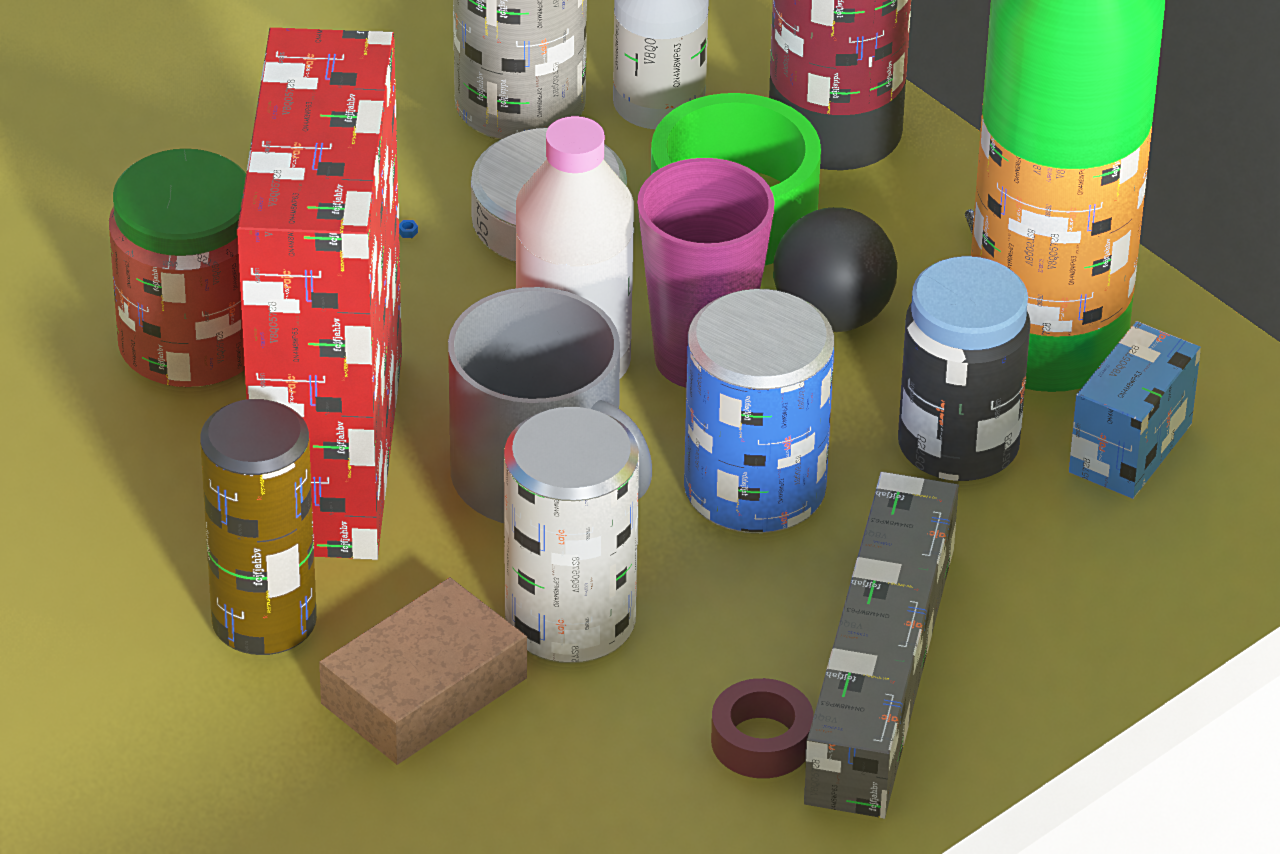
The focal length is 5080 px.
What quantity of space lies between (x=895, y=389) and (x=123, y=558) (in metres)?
0.422

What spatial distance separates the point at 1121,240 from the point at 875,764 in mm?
352

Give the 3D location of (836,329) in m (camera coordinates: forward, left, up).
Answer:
(2.710, -0.105, 0.052)

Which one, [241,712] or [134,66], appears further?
[134,66]

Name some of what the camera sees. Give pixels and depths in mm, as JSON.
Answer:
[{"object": "ball", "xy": [837, 266], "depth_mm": 2685}]

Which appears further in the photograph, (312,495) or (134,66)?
(134,66)

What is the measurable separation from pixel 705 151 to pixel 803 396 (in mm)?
298

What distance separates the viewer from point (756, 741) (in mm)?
2486

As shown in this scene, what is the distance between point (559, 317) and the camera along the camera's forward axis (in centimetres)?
263.1

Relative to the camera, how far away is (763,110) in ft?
9.173

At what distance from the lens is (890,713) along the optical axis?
2.461m

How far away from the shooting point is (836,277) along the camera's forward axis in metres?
2.686

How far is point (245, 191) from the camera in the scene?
2.469 metres

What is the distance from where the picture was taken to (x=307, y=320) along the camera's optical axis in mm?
2489

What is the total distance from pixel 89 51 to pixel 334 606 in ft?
1.545

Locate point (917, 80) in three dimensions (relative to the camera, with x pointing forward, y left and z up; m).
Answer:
(3.839, -0.210, 0.262)

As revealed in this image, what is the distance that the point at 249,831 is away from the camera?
2463 millimetres
